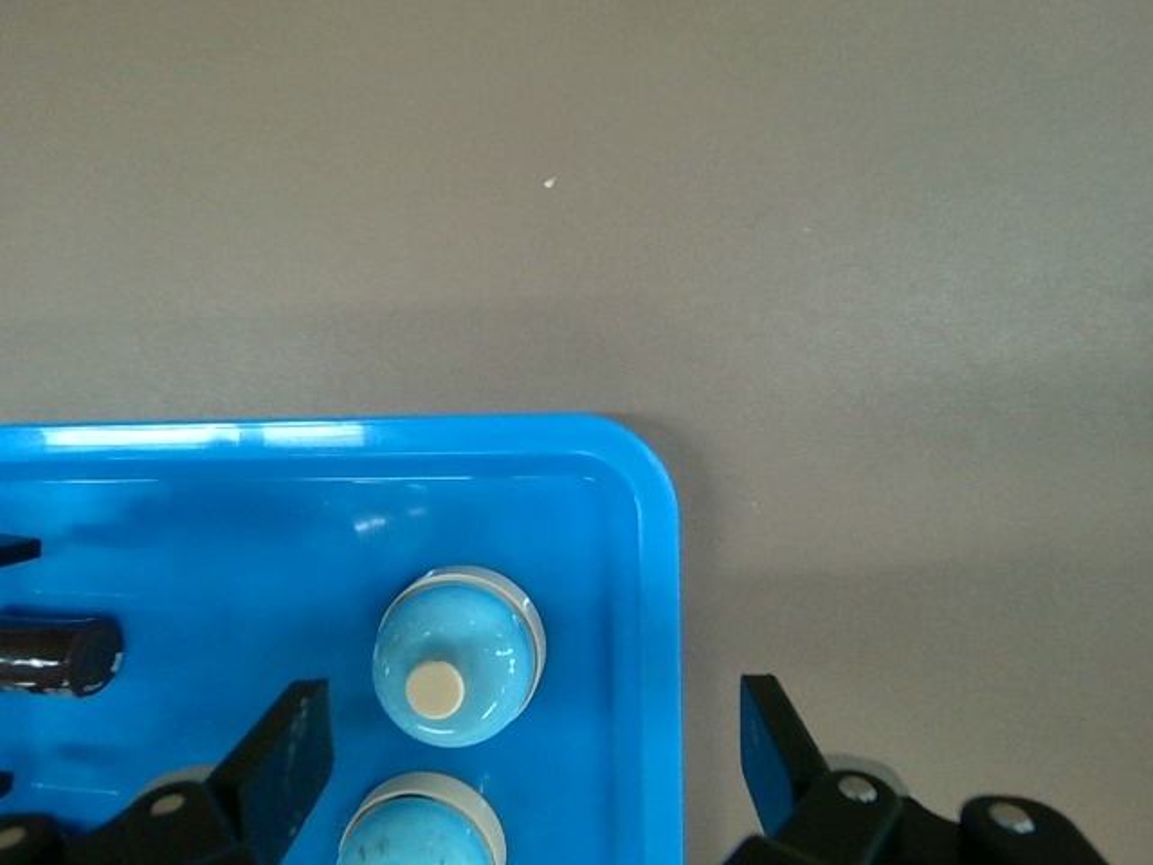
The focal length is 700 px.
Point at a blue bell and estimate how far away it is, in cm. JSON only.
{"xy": [454, 655], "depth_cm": 23.7}
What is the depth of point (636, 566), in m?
0.24
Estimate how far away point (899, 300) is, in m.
0.26
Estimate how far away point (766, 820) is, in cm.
12.6
